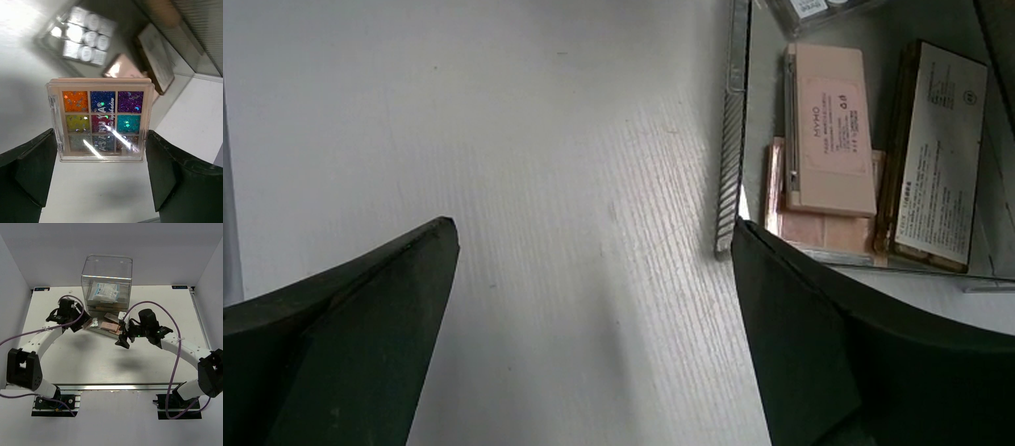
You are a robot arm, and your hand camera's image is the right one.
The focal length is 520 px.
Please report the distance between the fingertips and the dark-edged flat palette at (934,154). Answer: about 22.8 centimetres
